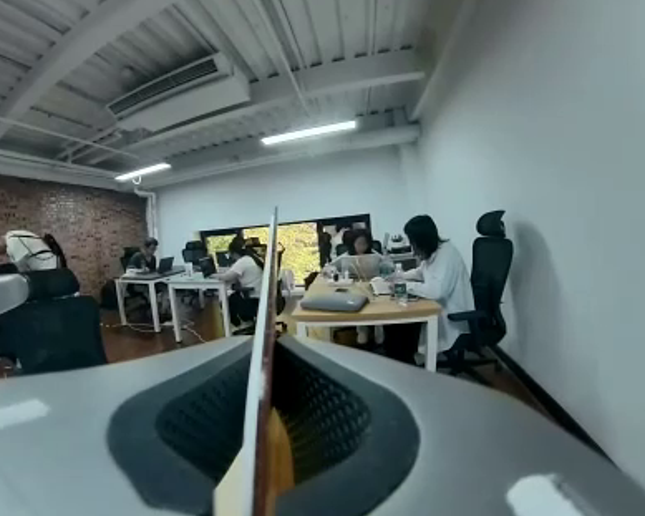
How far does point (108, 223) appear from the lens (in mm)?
3635

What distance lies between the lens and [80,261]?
306.1 centimetres

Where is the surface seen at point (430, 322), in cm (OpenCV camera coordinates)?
(56.4, 34.2, 131.4)

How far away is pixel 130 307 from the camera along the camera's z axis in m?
3.39

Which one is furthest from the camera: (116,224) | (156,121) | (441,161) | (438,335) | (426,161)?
(116,224)

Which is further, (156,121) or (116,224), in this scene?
(116,224)

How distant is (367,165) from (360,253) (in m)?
2.23

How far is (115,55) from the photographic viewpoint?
1.25 metres

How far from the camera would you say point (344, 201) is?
4147 millimetres

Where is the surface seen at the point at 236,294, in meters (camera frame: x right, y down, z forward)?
(-0.889, 0.401, 2.546)

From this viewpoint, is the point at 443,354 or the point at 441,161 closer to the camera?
the point at 443,354

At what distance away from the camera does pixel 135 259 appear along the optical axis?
2.99 metres

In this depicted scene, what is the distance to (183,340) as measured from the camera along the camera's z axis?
8.448 ft

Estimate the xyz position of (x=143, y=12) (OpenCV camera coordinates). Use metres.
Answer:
(-0.978, -1.403, 0.790)

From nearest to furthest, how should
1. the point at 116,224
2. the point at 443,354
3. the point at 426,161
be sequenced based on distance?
1. the point at 443,354
2. the point at 426,161
3. the point at 116,224

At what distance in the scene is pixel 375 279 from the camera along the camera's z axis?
1855 mm

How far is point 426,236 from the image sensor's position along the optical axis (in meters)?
1.53

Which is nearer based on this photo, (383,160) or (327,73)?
(327,73)

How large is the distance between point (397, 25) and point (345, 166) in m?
2.42

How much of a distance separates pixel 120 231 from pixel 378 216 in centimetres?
486.0

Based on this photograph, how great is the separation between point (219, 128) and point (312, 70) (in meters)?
1.85

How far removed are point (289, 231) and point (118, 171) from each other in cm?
358.9

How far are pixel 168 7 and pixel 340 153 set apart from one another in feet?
10.60
